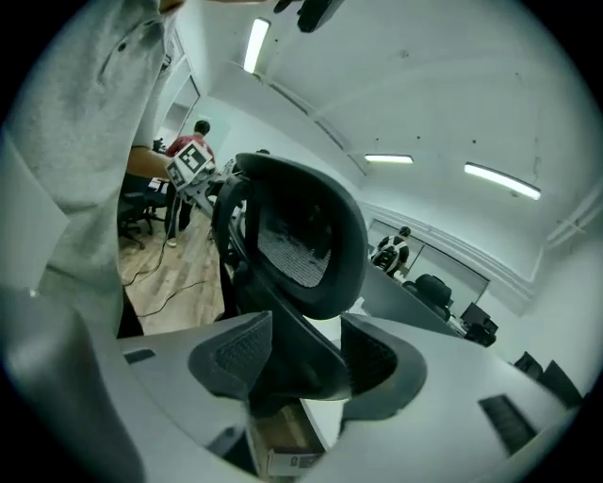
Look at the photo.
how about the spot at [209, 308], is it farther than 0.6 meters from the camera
yes
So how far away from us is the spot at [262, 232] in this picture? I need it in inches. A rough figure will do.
9 inches
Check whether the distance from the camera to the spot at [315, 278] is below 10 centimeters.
no
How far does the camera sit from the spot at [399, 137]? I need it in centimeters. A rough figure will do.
232 centimeters
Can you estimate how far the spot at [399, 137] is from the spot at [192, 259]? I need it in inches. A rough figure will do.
171 inches
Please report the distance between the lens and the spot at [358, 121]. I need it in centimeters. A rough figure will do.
262 centimeters
